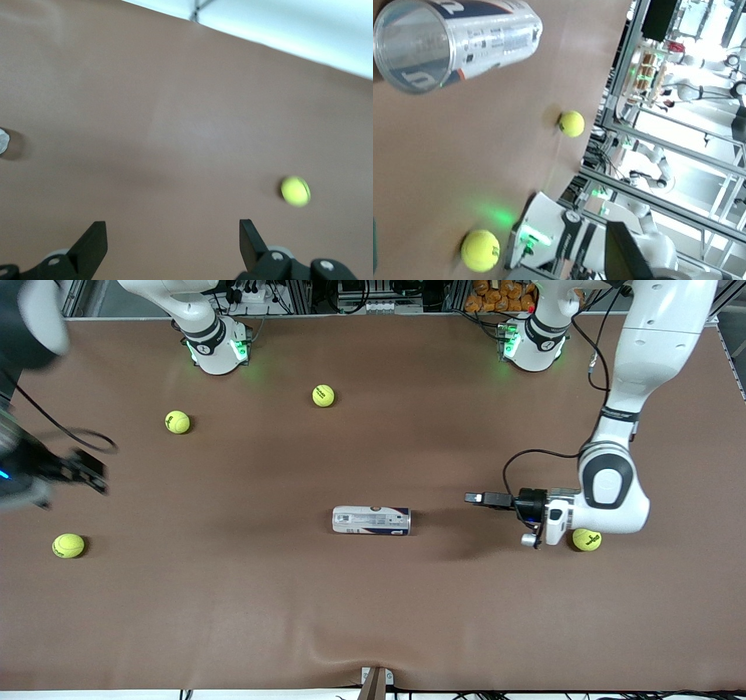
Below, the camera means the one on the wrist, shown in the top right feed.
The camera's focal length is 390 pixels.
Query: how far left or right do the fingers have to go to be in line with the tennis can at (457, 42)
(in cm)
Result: 3.6 centimetres left, roughly.
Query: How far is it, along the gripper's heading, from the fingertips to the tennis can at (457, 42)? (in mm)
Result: That'd be 153 millimetres.
